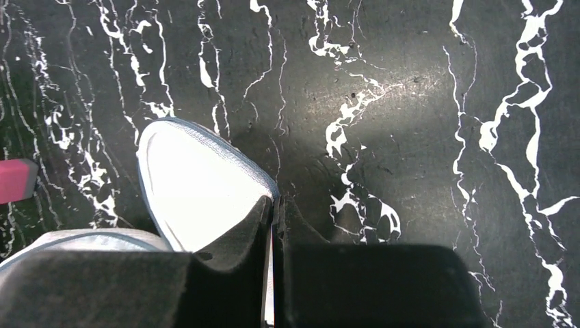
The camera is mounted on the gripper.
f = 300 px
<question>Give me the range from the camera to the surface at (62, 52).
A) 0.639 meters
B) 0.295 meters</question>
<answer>B</answer>
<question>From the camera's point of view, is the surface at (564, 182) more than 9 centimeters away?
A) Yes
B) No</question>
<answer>A</answer>
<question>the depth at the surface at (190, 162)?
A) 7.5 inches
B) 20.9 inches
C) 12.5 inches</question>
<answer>A</answer>
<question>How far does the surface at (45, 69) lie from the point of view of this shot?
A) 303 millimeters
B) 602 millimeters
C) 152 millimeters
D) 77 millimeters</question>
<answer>A</answer>
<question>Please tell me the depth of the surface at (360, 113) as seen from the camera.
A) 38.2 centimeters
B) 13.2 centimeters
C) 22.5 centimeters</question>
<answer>C</answer>
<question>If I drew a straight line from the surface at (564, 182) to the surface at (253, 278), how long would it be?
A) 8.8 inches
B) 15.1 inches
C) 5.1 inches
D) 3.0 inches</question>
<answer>A</answer>
